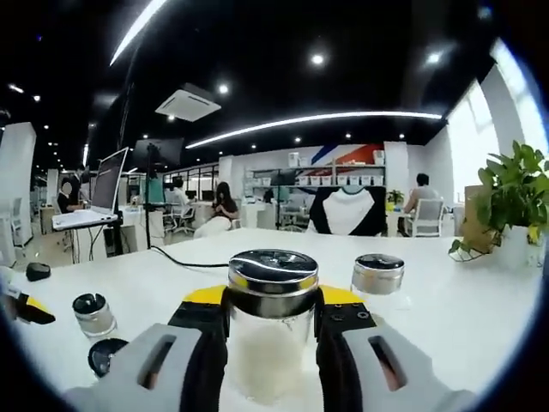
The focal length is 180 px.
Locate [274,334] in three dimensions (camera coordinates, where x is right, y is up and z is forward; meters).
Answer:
(0.001, -0.072, 0.084)

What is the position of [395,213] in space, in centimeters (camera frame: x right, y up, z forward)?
(169.2, -10.1, 208.1)

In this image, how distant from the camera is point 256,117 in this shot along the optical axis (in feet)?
12.514

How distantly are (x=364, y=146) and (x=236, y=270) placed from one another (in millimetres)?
5316

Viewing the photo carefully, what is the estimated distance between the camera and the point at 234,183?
5416mm

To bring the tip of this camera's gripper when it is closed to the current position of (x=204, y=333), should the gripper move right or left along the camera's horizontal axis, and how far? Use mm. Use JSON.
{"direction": "left", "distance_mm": 38}

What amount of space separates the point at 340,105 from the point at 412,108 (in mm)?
1713

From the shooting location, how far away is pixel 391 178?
3876 millimetres

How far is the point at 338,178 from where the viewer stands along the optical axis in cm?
452.6

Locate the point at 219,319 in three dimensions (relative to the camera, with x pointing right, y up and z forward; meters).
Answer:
(-0.024, -0.050, 0.066)

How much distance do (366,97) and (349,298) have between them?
3.849 m

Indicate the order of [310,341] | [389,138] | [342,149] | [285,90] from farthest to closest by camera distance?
1. [342,149]
2. [389,138]
3. [285,90]
4. [310,341]

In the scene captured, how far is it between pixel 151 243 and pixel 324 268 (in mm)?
1915

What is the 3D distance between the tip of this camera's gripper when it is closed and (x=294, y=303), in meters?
0.043

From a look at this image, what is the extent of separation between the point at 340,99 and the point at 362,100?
0.466 m

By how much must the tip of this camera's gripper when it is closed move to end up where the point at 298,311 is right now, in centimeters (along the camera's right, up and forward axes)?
(0.2, -0.2, -4.1)

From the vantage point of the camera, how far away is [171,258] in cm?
45.1

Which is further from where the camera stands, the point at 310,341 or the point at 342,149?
the point at 342,149

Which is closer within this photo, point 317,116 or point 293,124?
point 317,116

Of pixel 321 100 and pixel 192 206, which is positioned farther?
pixel 192 206

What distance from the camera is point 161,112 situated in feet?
8.296

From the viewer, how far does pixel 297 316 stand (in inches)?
3.42

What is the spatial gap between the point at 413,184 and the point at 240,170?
4990 millimetres

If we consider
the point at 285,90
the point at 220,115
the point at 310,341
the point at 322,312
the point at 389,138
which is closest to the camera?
the point at 322,312

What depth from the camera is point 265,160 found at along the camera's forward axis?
5361 millimetres

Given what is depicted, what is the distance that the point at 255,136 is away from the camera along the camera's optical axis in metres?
5.054

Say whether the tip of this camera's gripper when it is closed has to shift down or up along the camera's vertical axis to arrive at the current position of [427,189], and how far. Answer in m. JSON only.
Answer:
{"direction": "up", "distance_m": 0.273}
